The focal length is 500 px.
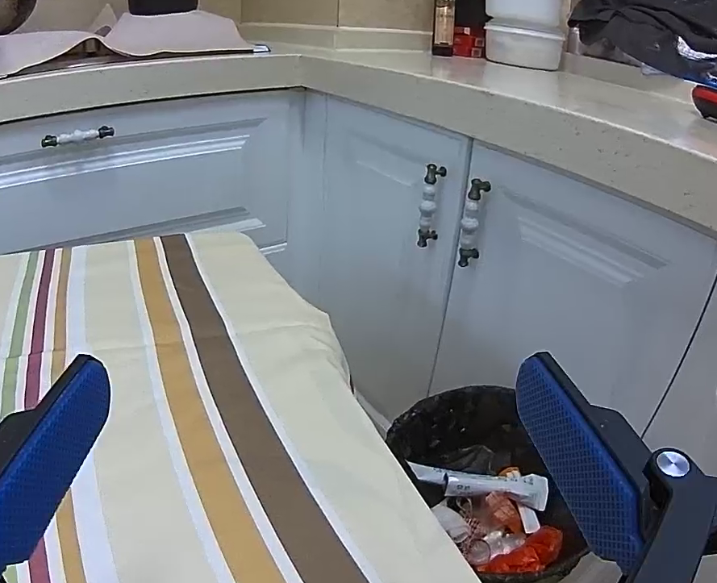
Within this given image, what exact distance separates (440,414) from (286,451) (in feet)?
1.111

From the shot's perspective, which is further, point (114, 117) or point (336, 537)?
point (114, 117)

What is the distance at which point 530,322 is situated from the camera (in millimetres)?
603

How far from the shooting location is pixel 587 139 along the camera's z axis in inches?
17.14

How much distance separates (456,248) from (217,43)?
57.7cm

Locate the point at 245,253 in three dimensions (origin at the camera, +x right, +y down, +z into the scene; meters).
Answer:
(-0.122, -0.040, 0.529)

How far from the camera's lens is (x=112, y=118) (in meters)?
0.674

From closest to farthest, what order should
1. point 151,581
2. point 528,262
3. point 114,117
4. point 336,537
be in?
point 151,581 → point 336,537 → point 528,262 → point 114,117

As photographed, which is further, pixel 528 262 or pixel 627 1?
pixel 627 1

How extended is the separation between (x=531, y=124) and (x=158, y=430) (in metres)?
0.450

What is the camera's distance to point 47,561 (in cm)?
20.2

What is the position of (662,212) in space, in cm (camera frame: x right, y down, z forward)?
(29.9, -6.6, 41.7)

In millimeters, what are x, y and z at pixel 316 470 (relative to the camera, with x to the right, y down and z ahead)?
(-24, 111, 293)

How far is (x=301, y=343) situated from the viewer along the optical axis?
1.317 feet

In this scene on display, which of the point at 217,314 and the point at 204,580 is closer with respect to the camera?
the point at 204,580

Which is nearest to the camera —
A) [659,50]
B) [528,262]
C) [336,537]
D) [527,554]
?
[336,537]

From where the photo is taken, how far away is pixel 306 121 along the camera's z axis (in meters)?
0.886

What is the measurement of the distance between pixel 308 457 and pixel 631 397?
1.305 feet

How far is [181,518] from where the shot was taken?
25.0 centimetres

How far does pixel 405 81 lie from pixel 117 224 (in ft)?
1.707

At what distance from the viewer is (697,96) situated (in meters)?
0.589

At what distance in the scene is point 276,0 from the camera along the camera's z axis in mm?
1055

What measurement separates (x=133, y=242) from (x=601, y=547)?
1.826 feet
